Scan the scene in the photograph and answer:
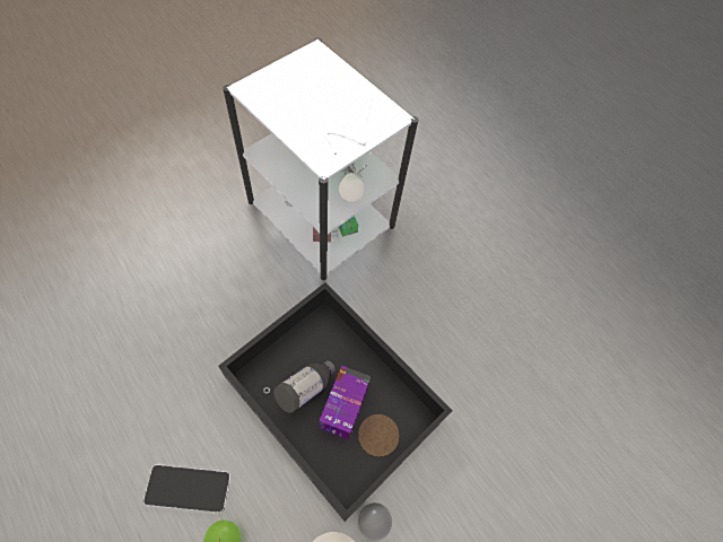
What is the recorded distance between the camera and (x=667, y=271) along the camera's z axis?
134.2 centimetres

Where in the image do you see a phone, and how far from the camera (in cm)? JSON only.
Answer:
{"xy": [188, 488], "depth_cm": 101.6}

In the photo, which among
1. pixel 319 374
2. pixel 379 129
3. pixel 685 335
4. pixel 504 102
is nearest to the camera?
pixel 379 129

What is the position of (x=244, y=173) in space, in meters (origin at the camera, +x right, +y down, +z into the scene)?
(-0.286, -0.239, 1.242)

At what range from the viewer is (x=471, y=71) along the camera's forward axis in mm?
1659

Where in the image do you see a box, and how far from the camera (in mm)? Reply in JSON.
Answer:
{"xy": [345, 402], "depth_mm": 1045}

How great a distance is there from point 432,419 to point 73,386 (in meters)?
0.782

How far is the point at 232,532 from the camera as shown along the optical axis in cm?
94.3

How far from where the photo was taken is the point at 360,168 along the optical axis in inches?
46.66

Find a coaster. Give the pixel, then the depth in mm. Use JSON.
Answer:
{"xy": [379, 435], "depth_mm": 1089}

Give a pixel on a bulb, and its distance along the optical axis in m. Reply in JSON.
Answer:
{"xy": [350, 185], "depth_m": 1.093}

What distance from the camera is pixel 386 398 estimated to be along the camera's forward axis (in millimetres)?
1132

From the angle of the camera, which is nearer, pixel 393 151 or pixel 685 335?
pixel 685 335

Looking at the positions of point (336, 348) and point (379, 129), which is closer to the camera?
point (379, 129)

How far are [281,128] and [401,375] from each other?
1.911 feet

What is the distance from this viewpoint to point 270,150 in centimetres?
119.3

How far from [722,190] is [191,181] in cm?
152.2

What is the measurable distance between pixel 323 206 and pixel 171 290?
0.485m

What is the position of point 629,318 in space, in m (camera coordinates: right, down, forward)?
(0.669, 0.120, 1.269)

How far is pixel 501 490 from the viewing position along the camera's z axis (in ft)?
3.475

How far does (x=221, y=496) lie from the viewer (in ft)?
3.323
